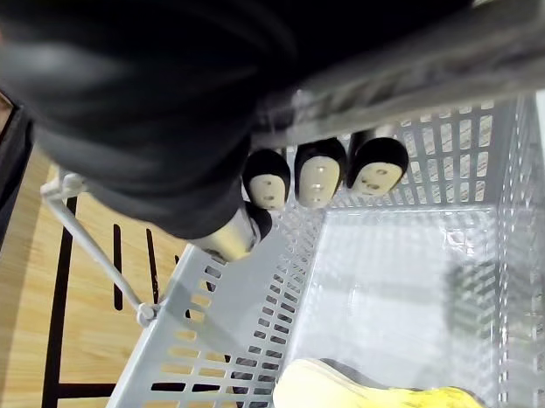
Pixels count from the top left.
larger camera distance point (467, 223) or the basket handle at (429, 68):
point (467, 223)
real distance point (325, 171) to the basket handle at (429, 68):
0.04 m
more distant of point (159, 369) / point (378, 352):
point (378, 352)
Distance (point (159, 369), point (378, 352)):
0.21 m
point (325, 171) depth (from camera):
0.09 m
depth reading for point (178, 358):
0.20 m
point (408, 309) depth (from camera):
0.28 m
